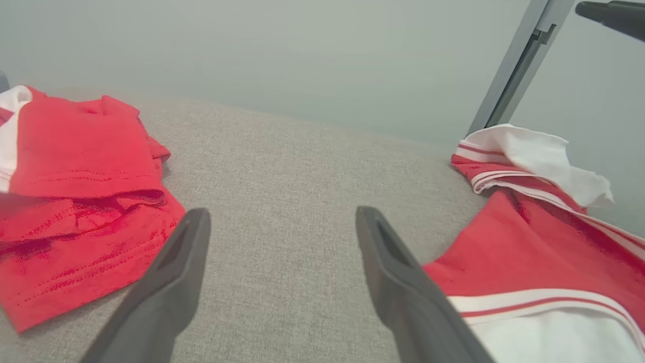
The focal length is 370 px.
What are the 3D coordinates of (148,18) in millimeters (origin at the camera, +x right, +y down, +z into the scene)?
(-301, -284, 616)

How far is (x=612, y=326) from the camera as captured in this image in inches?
7.59

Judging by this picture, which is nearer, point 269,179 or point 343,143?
point 269,179

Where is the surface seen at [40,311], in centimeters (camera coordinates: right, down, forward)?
(-13.4, 6.2, 15.9)

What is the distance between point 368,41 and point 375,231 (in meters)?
0.614

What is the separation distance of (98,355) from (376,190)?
27.7cm

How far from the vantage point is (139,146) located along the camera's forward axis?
24.0cm

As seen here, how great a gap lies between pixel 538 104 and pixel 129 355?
81.4 centimetres

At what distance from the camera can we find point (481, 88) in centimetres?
69.8

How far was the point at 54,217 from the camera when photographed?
0.187m

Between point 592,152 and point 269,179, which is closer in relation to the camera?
point 269,179

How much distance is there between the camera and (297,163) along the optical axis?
0.338 m

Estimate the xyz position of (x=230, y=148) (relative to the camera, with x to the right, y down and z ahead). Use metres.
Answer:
(-0.086, -0.031, 0.336)

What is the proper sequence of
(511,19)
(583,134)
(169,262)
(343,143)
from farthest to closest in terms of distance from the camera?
(583,134), (511,19), (343,143), (169,262)

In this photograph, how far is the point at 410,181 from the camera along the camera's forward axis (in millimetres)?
350

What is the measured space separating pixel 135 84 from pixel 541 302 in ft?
2.359

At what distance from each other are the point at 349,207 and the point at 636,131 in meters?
0.745

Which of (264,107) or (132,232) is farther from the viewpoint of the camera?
(264,107)

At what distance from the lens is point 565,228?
0.984 ft

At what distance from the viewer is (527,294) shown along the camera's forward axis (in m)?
0.213

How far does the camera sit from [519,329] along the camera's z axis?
7.77 inches

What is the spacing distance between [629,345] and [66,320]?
28.4 cm

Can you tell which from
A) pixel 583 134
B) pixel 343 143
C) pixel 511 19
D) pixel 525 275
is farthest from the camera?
pixel 583 134
